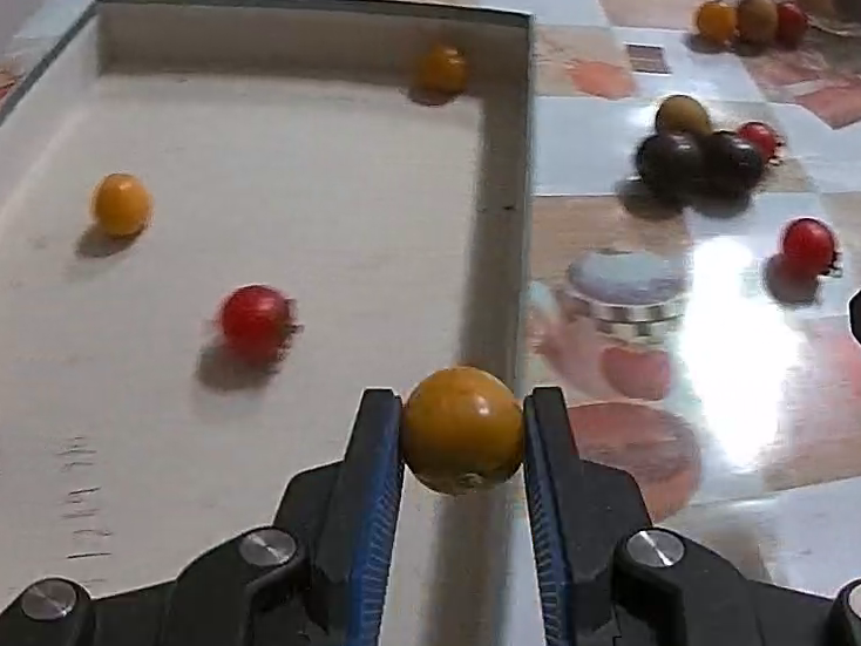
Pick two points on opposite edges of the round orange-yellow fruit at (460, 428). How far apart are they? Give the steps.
Actual size ≈ 2.1 cm
Edge pixels: (458, 365), (464, 494)
Apparent size = √((464 - 458)² + (494 - 365)²) = 129 px
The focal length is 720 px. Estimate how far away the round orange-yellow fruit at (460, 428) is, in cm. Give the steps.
Depth = focal length × actual size / apparent size = 720 × 2.1 / 129 = 11.7 cm
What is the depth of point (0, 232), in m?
0.243
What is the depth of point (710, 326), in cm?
23.5
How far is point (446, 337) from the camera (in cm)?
22.3
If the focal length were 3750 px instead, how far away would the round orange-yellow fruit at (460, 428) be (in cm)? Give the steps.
Depth = focal length × actual size / apparent size = 3750 × 2.1 / 129 = 61.0 cm
